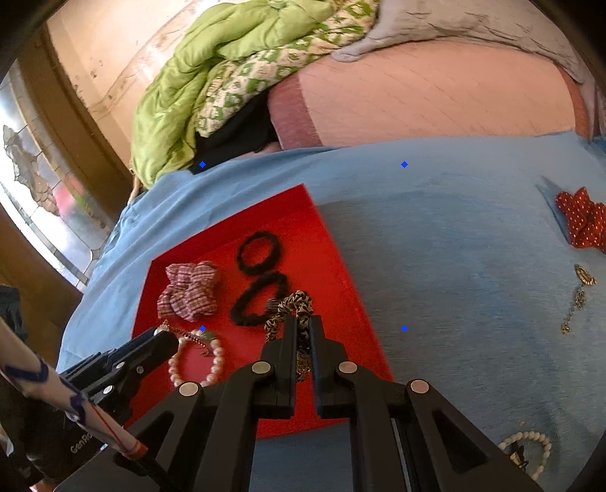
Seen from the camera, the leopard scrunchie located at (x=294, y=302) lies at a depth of 13.3 centimeters.
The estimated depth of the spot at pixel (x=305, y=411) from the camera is 13.5 centimeters.
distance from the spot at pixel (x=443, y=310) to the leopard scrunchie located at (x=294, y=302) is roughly 11.1 centimeters
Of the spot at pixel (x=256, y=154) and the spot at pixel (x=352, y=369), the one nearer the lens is the spot at pixel (x=352, y=369).
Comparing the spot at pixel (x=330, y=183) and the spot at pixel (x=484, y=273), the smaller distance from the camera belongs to the spot at pixel (x=484, y=273).
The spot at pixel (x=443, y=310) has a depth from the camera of 14.6 centimeters.
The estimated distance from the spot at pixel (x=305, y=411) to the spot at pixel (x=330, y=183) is 27.5 centimeters.
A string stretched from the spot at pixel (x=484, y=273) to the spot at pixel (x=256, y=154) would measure 49.1 centimeters.
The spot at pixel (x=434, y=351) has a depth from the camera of 13.1 centimeters.
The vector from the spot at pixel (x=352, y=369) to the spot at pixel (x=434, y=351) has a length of 9.3 centimeters.
